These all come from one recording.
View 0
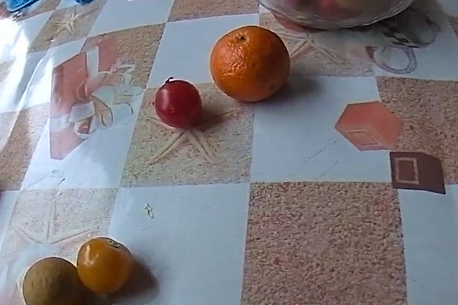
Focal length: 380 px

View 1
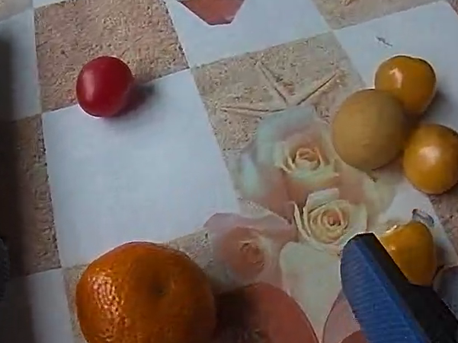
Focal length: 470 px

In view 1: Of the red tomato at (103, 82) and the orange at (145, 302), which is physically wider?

orange

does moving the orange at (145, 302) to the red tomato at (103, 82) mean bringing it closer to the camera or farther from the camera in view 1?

farther

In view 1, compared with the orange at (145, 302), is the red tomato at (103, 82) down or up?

up

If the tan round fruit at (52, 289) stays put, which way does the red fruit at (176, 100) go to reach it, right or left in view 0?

left

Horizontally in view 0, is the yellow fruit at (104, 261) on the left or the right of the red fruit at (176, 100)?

left

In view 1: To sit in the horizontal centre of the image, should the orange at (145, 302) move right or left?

right

